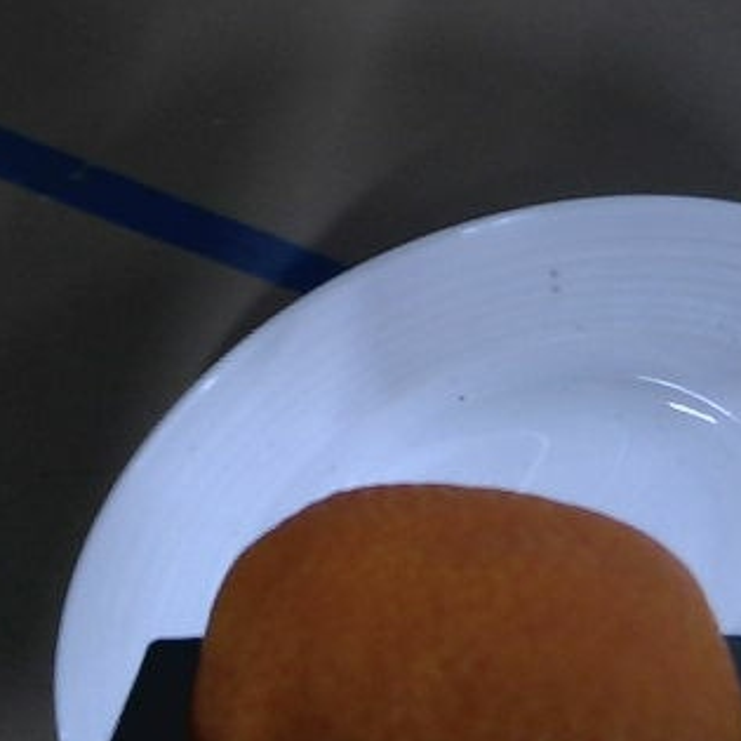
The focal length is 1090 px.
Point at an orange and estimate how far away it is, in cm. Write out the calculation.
Location: (474, 673)
Opposite edges: (201, 672), (732, 672)
Apparent span = 732 − 201 = 531 px
Physical span ≈ 6.6 cm
Distance = focal length × physical span ÷ apparent span = 1090 × 6.6 ÷ 531 = 13.5 cm
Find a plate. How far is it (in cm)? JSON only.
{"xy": [723, 377], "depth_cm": 23.8}
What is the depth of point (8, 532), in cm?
25.0
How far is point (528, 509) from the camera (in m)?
0.16
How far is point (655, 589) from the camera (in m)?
0.15
